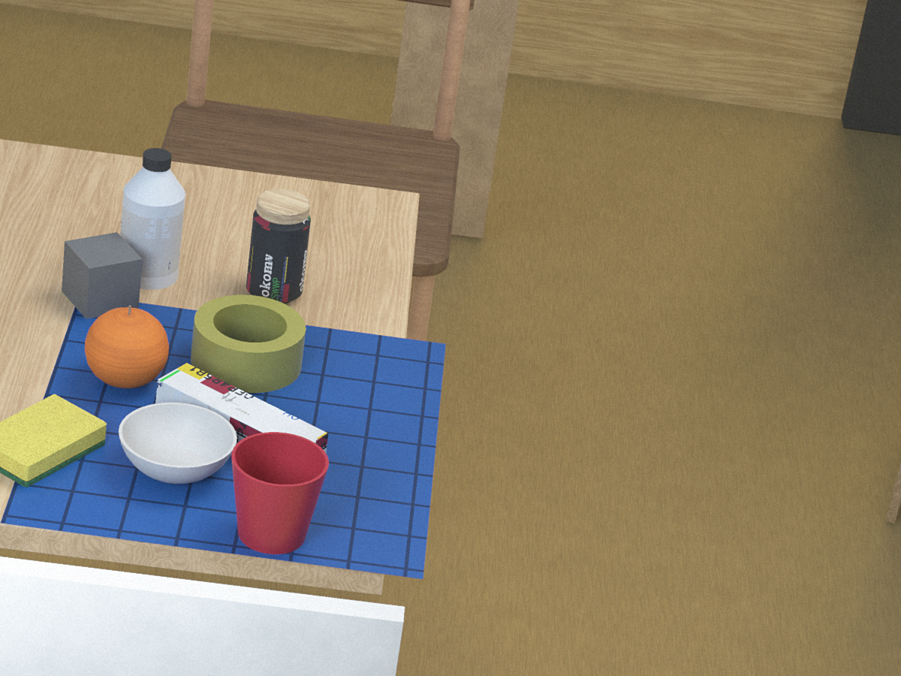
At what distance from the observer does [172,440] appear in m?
2.55

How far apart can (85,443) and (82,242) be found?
316mm

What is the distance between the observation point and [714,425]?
4.28 m

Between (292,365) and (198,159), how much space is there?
4.026 feet

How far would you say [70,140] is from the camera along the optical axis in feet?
15.90

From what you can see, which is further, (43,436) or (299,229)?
(299,229)

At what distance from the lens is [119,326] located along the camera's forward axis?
2597mm

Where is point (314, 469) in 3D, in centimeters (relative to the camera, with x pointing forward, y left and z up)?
(243.9, 12.6, -12.2)

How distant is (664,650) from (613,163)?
1533mm

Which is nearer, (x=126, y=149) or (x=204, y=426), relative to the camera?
(x=204, y=426)

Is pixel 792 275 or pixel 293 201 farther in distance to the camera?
pixel 792 275

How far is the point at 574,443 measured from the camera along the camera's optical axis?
4.17 meters

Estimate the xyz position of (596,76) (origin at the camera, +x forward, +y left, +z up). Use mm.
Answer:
(5342, -297, 531)

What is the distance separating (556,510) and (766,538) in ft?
1.06

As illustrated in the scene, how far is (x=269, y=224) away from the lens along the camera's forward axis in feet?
9.09

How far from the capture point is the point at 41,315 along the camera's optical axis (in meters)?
2.74

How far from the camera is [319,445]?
2.54 meters
